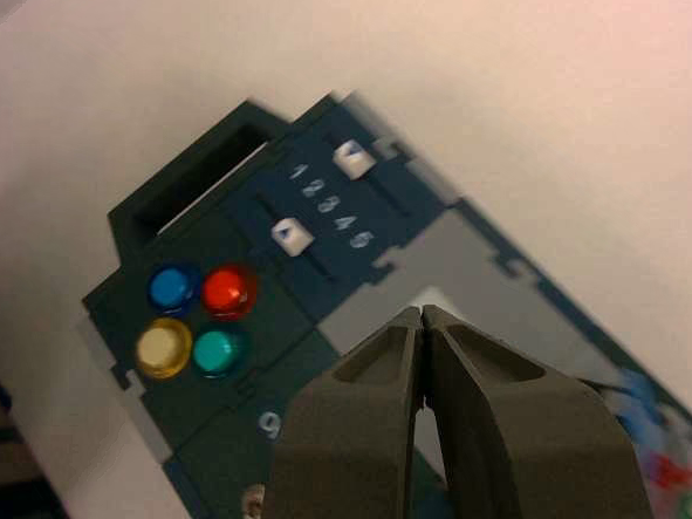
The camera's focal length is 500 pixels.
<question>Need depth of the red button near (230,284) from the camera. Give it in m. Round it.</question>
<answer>0.27 m</answer>
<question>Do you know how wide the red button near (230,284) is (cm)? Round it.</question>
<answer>3 cm</answer>
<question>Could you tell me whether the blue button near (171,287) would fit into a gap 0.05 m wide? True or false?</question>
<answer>true</answer>
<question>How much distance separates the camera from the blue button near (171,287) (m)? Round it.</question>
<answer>0.28 m</answer>
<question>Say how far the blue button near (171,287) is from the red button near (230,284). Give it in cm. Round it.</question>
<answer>4 cm</answer>
